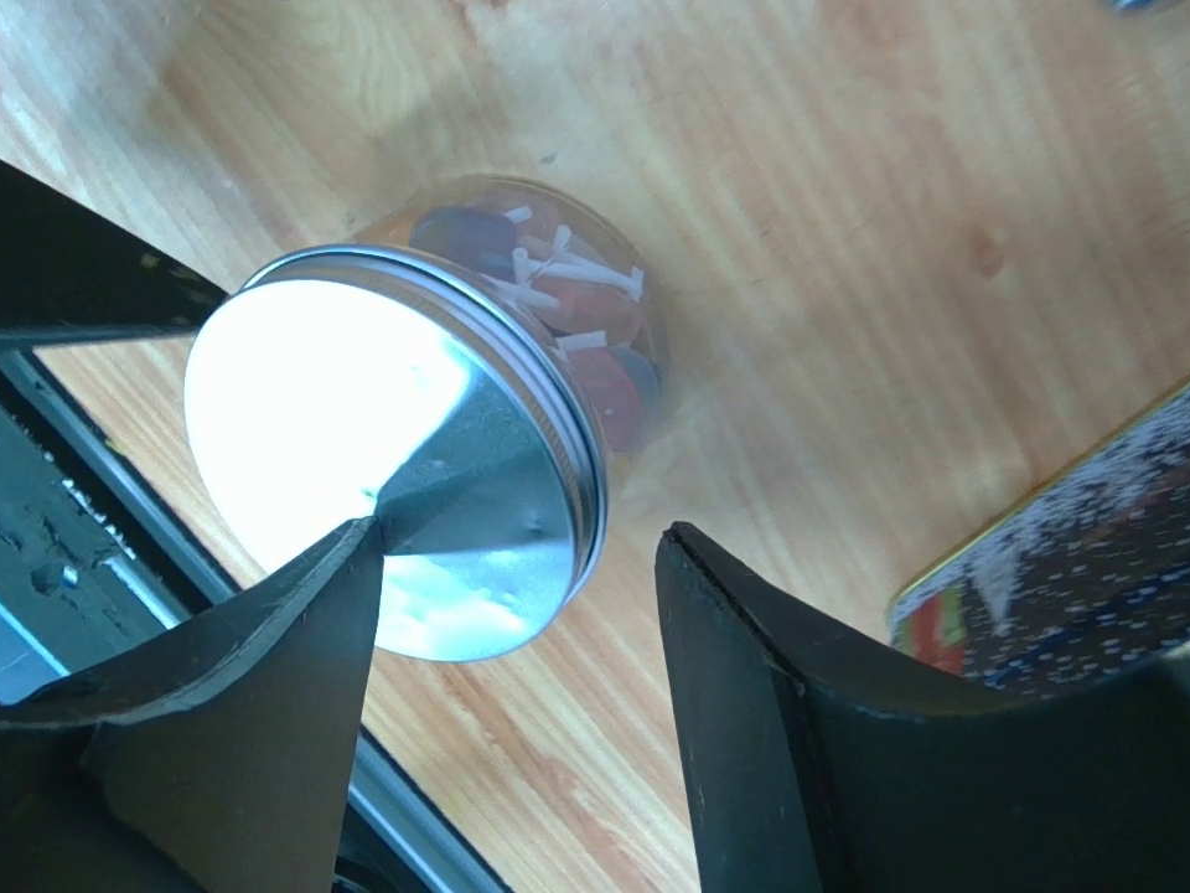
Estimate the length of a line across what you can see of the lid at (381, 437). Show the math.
Physical size ≈ 7.8 cm
Endpoints: (222, 305), (571, 595)
Apparent size = √((571 - 222)² + (595 - 305)²) = 454 px
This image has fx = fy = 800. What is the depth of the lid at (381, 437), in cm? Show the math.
Distance from the camera = focal length × physical size / apparent size = 800 × 7.8 / 454 = 13.7 cm
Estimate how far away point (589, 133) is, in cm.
16.2
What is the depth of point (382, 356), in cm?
12.9
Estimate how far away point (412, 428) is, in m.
0.133
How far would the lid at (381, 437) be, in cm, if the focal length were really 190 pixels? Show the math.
Distance from the camera = focal length × physical size / apparent size = 190 × 7.8 / 454 = 3.3 cm
